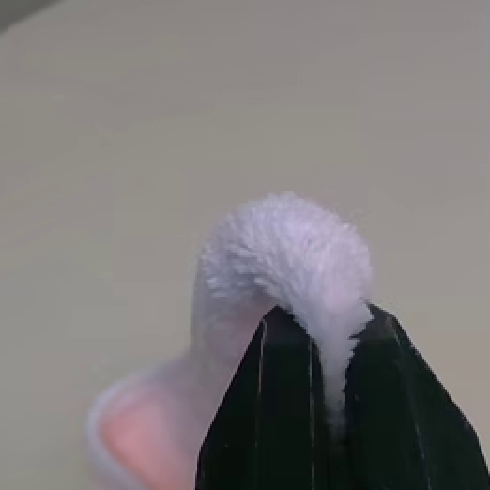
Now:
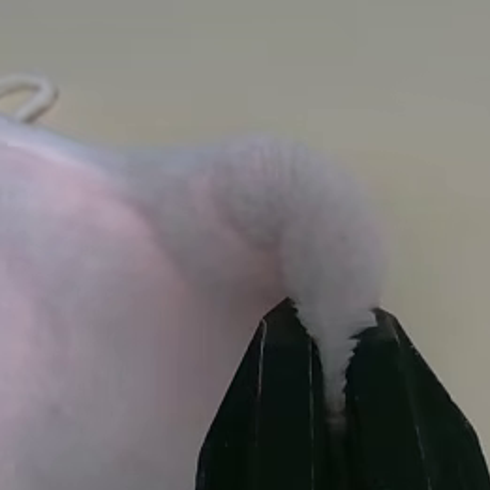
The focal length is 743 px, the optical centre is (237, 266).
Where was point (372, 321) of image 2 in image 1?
on the gripper
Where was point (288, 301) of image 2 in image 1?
moved
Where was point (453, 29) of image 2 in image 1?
out of view
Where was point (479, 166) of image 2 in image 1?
out of view
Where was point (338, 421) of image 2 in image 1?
on the gripper
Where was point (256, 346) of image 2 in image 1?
on the gripper
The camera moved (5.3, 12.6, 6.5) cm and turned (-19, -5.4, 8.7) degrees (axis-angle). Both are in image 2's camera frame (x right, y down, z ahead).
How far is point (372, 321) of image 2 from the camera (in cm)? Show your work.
Match in image 1: it moves with the camera, so can't triangulate
Depth by eye: about 11.3 cm
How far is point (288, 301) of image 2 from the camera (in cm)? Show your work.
Match in image 1: it moved, so can't triangulate
Depth by eye: about 12.3 cm
